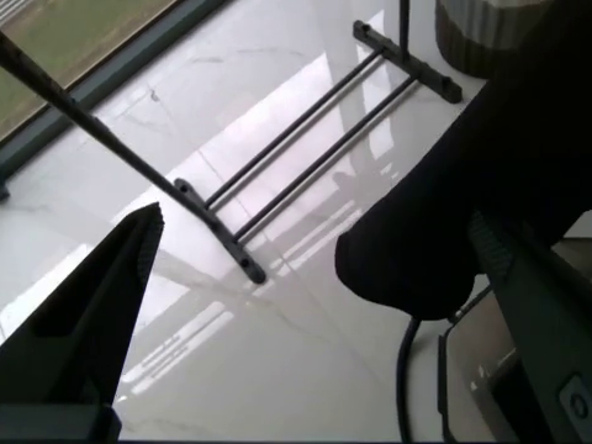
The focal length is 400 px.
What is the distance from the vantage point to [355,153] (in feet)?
3.48

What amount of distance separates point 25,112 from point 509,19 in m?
1.37

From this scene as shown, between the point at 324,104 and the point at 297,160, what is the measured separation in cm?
18.9

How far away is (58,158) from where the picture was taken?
1253mm

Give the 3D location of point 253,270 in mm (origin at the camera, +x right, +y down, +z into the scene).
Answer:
(-103, 118, 962)

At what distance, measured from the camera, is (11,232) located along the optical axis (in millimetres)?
1177

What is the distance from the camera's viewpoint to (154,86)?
1283 mm

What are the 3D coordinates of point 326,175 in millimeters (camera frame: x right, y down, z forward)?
(78, -121, 1051)

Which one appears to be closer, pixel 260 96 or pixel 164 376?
pixel 164 376

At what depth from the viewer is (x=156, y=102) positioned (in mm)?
1257

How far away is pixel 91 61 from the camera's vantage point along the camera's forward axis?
49.79 inches

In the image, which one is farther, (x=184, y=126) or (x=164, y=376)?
(x=184, y=126)

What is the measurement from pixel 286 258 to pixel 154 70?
2.645 feet

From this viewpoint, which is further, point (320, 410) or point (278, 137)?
point (278, 137)

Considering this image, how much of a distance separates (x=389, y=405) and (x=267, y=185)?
60.1cm

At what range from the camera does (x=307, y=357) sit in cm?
90.1

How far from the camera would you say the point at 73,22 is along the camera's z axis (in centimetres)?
116.3

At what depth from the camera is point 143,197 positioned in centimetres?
113.2

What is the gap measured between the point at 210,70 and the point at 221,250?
606 millimetres

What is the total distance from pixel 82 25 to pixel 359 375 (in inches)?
49.51

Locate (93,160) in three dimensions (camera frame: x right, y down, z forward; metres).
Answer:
(-0.633, -0.191, 1.219)
